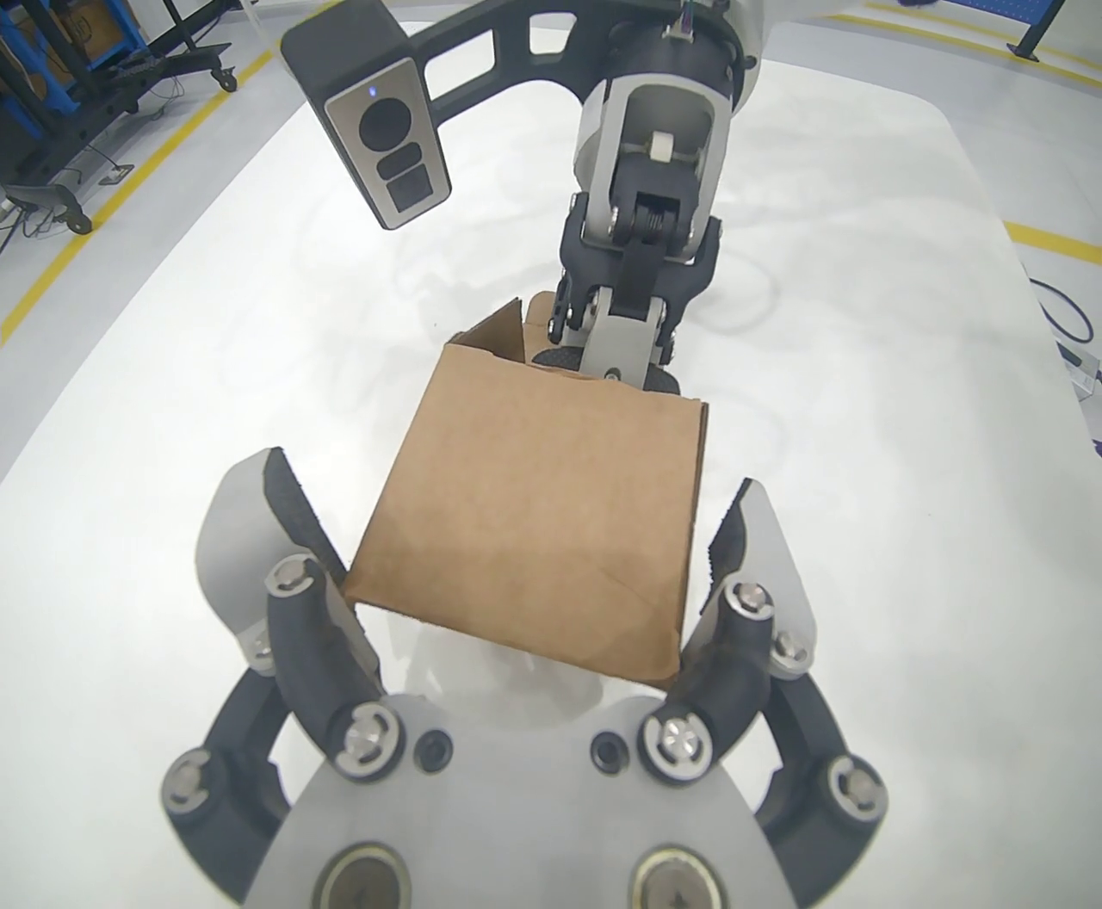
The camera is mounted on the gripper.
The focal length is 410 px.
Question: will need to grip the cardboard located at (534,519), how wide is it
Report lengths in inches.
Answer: The cardboard located at (534,519) has a width of 3.2 in.

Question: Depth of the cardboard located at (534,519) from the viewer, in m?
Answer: Looking through the camera, the cardboard located at (534,519) is about 0.108 m away.

